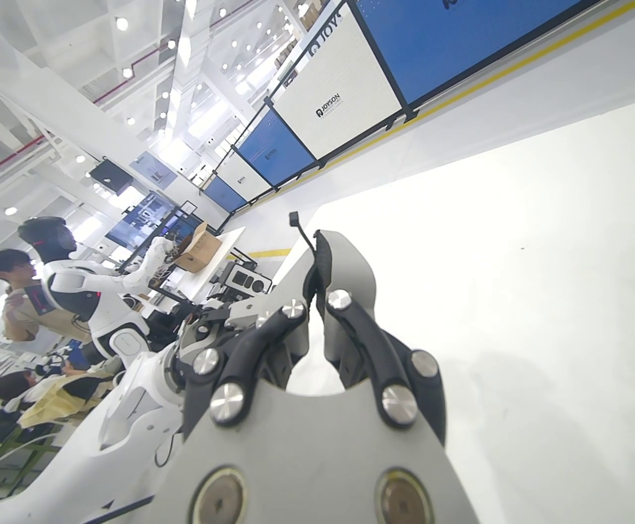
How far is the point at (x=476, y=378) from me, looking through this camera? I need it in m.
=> roughly 0.228 m
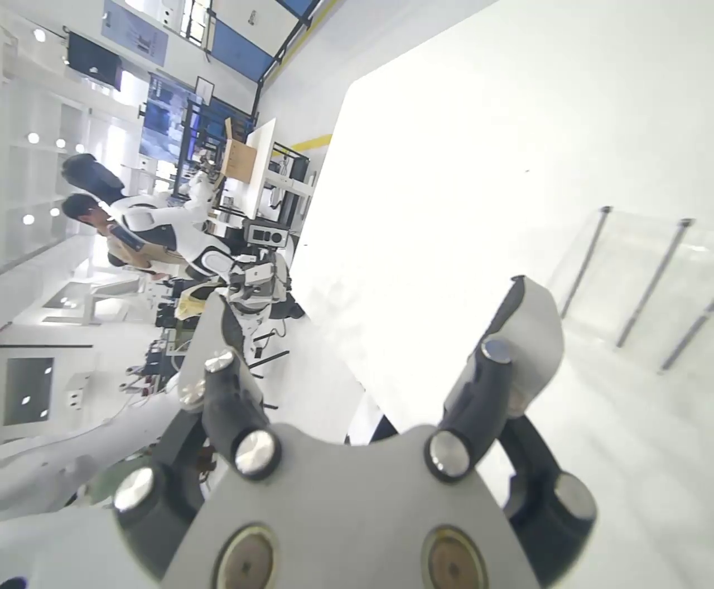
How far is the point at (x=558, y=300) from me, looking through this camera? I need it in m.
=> roughly 0.236 m
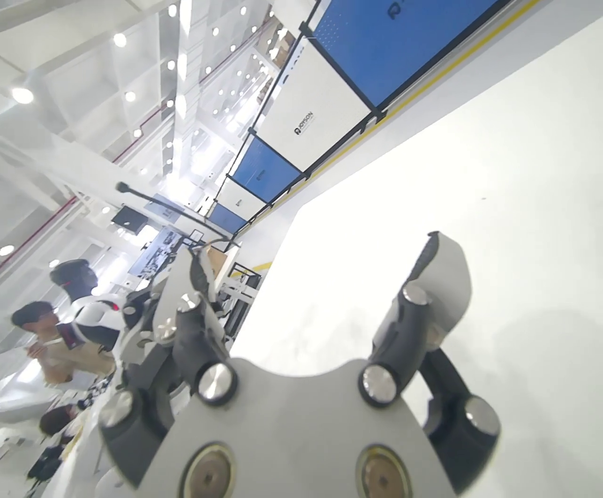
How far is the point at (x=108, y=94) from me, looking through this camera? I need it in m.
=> roughly 3.987 m
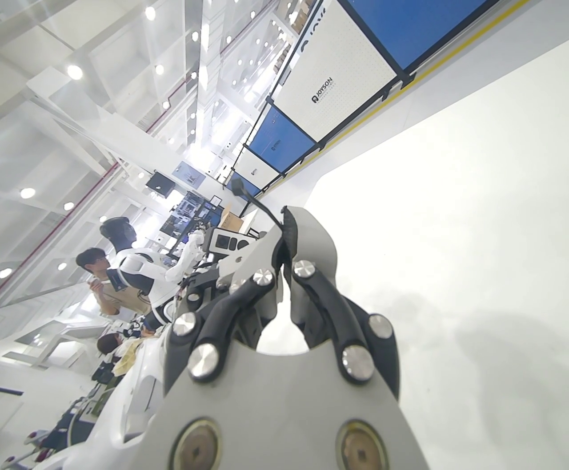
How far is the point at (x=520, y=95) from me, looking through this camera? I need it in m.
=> roughly 0.264 m
